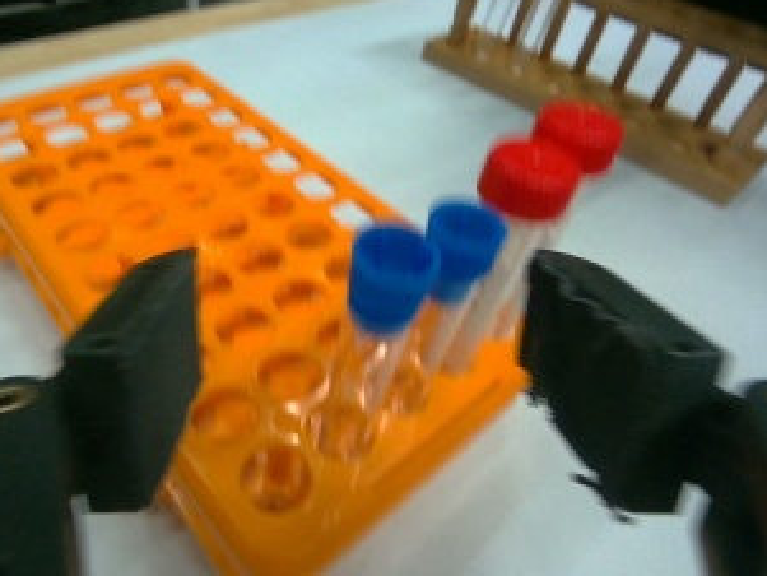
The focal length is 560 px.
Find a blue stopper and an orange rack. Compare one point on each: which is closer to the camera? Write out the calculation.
Blue stopper: pixel (396, 258), depth ≈ 10.7 cm
Orange rack: pixel (128, 164), depth ≈ 23.0 cm
Compare the depths: 10.7 < 23.0
Closer: blue stopper
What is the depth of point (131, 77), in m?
0.28
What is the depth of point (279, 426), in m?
0.15
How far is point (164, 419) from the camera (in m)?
0.08
